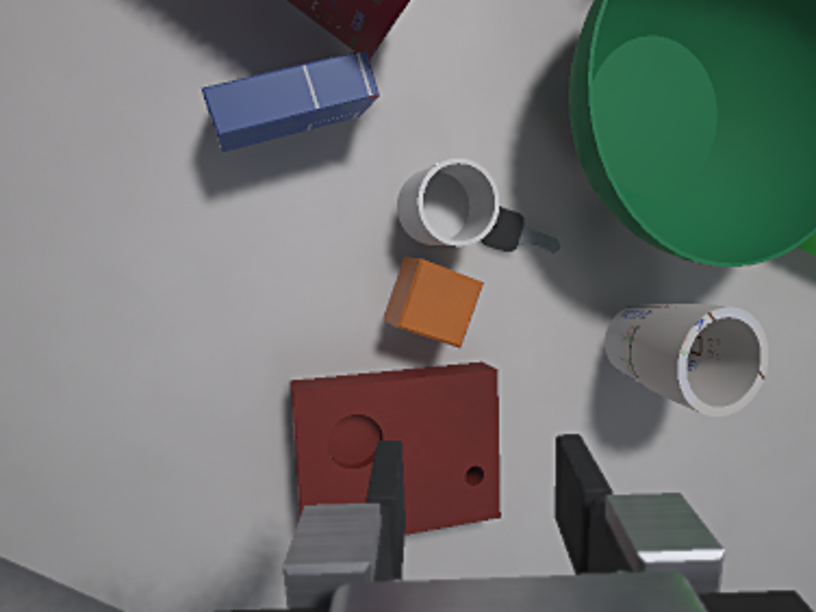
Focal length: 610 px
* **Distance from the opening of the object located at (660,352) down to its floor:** 65 mm
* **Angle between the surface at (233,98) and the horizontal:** 0 deg
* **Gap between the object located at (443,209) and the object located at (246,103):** 35 mm
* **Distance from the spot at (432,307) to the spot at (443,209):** 52 mm
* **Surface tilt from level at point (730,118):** 44 deg
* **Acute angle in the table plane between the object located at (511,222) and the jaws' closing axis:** 18 deg
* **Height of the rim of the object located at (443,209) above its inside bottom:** 32 mm
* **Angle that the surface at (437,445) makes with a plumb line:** 90 deg
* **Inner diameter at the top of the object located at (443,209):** 32 mm
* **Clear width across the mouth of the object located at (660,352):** 41 mm
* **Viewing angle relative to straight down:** 16 deg
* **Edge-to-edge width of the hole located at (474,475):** 10 mm
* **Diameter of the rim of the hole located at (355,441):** 25 mm
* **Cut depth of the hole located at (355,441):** 7 mm
